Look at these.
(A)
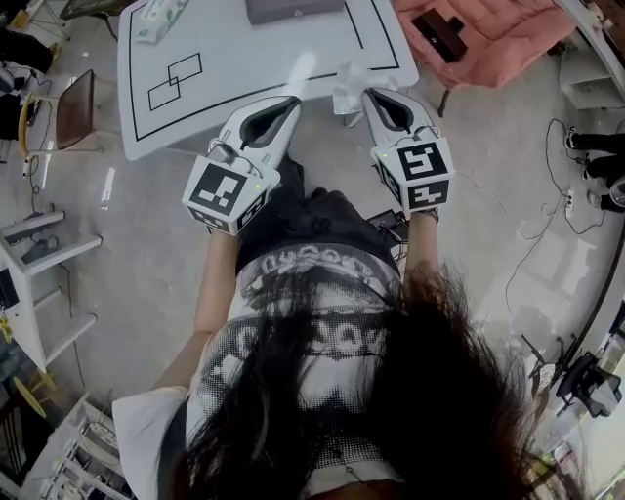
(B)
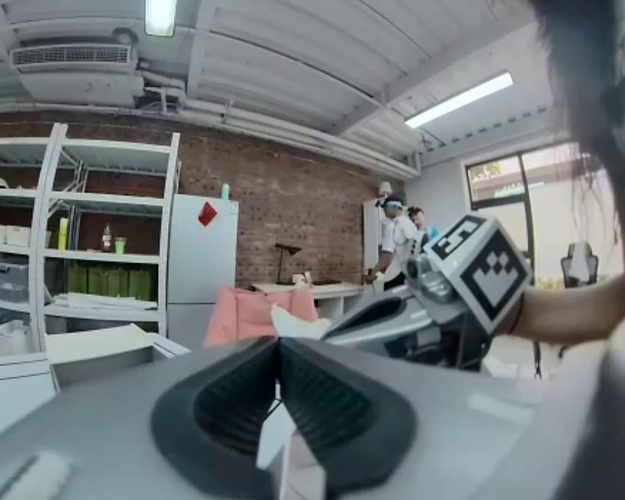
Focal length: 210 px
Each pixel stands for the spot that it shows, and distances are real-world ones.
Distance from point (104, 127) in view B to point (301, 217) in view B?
2.5 metres

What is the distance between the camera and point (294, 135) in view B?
2.4 metres

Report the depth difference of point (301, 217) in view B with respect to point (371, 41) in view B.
1.3 metres

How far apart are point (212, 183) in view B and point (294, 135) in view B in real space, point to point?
1.1 metres

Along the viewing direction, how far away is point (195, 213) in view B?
1.5 metres

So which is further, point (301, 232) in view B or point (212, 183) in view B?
point (301, 232) in view B

